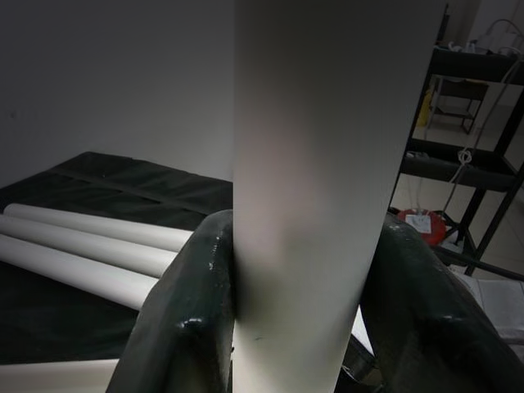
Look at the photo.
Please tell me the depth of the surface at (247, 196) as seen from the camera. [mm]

About 65 mm

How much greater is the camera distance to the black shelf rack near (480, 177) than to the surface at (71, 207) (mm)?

About 413 mm

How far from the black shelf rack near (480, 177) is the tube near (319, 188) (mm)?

About 1015 mm

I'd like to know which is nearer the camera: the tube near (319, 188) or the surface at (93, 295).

The tube near (319, 188)

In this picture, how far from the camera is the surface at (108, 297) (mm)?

About 329 mm

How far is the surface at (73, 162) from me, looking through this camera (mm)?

About 604 mm

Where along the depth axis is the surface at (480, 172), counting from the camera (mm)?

About 891 mm

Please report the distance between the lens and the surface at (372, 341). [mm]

About 74 mm

